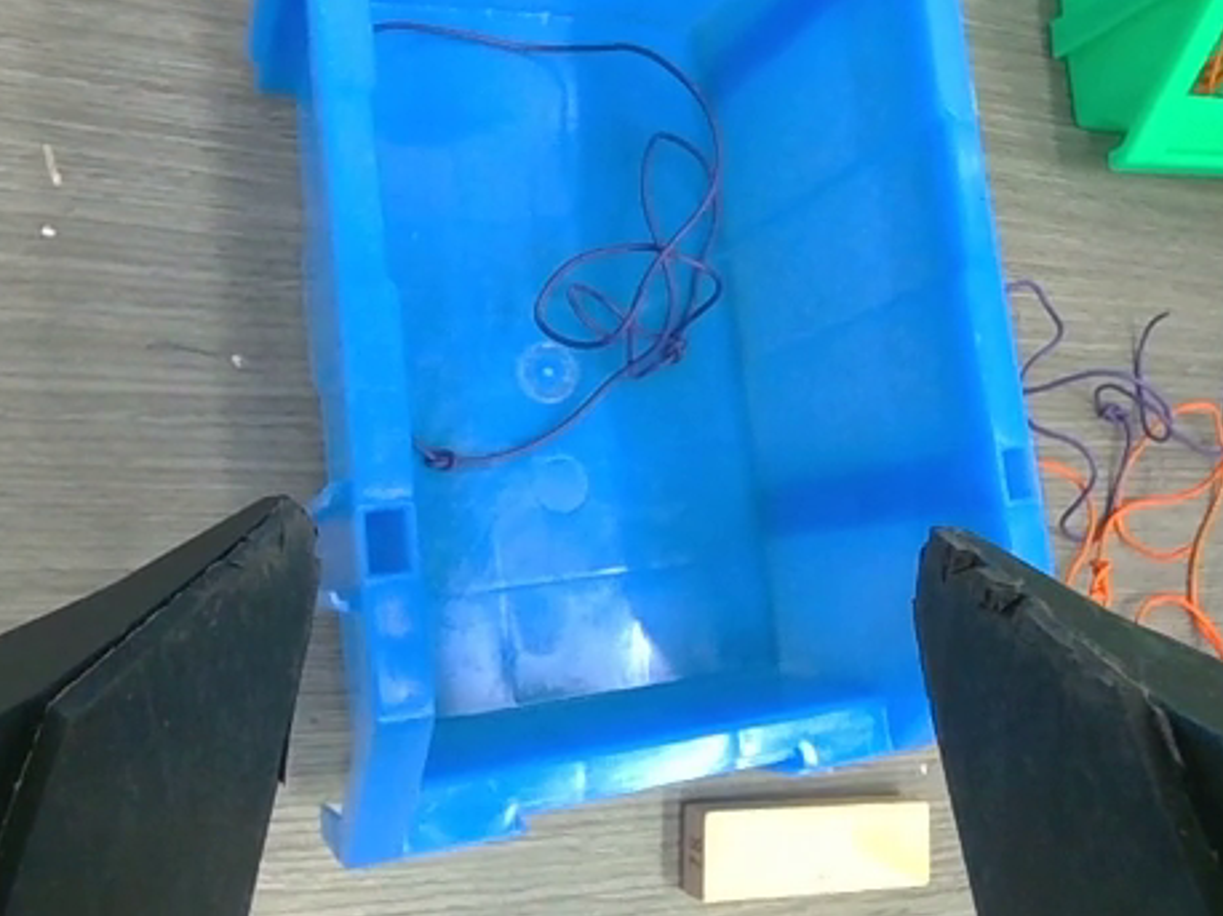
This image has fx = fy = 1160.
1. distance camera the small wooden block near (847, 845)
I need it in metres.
About 0.33 m
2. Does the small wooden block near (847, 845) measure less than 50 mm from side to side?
Yes
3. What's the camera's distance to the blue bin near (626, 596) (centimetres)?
About 33 cm
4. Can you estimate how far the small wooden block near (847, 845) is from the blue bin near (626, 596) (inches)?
About 4 in
